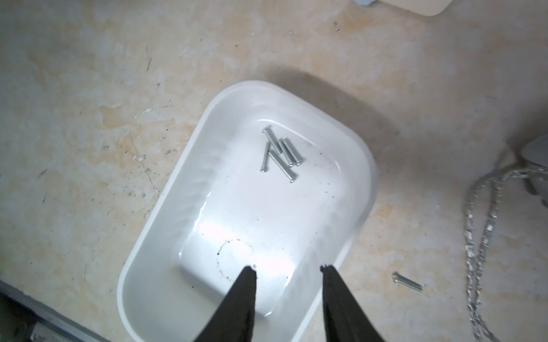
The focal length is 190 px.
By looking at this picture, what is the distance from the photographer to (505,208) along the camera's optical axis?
8.12 inches

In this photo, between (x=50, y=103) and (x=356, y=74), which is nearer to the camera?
(x=356, y=74)

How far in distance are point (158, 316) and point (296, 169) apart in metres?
0.199

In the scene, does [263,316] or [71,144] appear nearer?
[263,316]

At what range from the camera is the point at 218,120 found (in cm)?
19.1

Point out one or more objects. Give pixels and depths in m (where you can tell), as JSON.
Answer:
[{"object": "silver chain", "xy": [477, 237]}, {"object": "screws", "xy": [279, 151], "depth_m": 0.227}, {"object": "tray", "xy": [237, 207], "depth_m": 0.233}]

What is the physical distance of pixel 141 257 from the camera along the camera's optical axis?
189mm

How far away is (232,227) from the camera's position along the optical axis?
23.3 centimetres

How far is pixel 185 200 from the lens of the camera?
0.220m

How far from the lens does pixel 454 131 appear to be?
0.694 feet

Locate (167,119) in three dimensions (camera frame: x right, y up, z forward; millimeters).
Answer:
(-132, 60, 243)

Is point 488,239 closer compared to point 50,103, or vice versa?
point 488,239

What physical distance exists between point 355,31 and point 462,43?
0.388 feet

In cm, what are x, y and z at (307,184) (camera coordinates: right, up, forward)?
(4.0, -1.4, 22.5)

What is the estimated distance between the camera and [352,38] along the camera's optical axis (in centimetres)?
22.1

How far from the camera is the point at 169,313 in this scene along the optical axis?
20.6cm

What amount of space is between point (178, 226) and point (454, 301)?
318mm

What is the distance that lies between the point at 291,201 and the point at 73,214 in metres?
0.281
